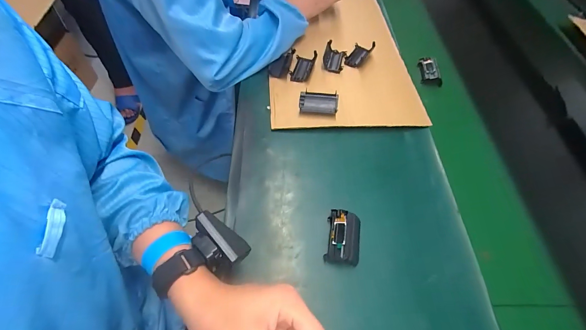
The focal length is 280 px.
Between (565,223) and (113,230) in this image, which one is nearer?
(113,230)

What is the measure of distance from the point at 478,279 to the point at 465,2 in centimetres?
106.6

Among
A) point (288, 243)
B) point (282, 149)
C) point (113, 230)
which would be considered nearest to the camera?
point (113, 230)

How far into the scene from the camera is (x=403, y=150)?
1.610 ft

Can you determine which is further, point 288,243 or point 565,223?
point 565,223

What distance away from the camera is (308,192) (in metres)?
0.441

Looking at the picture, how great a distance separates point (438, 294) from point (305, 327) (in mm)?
214

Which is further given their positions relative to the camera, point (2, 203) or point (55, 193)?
point (55, 193)

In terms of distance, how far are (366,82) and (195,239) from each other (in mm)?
447

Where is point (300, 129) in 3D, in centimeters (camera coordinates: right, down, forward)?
(1.3, -6.4, 50.0)

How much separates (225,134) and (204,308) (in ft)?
2.020

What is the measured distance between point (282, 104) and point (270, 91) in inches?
1.71

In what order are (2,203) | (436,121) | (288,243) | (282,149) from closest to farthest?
(2,203), (288,243), (282,149), (436,121)

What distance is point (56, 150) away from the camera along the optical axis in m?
0.217

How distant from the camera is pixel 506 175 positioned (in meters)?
0.627

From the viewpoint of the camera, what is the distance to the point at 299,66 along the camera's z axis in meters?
0.585

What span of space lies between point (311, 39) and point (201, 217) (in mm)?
492

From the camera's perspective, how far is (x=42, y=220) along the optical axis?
0.200 m

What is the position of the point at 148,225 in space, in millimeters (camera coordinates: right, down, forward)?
(-164, 68, 316)

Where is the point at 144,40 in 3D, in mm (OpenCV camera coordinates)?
(-332, -278, 625)

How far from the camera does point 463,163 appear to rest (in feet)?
2.142

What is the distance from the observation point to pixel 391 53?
0.599 meters

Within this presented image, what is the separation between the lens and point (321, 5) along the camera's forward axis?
2.158 feet
